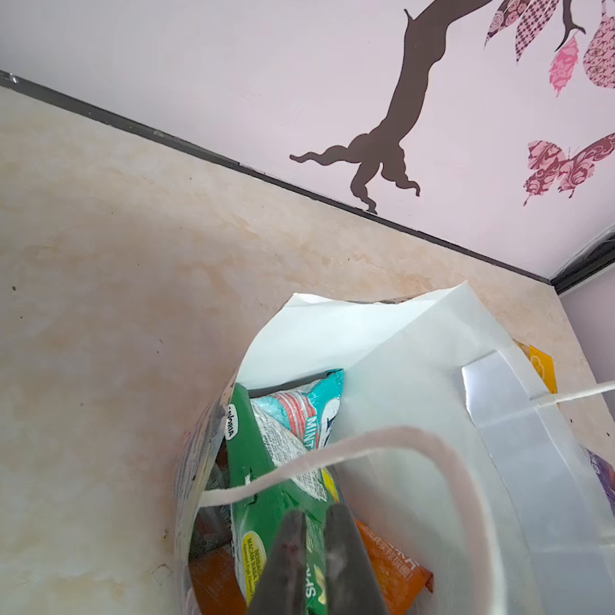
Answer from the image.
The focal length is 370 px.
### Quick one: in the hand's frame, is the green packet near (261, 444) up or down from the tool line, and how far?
The TCP, moving up or down in the gripper's own frame to center on the green packet near (261, 444), needs to go 72 mm down.

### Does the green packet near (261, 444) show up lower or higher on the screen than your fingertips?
In the camera image, the green packet near (261, 444) appears higher than the fingertips.

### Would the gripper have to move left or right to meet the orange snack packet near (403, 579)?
That's right.

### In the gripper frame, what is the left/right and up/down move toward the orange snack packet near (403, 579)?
You'd move 63 mm to the right and 179 mm down.

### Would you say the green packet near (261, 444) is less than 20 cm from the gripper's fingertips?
Yes.

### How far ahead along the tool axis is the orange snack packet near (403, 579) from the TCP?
94 mm ahead.

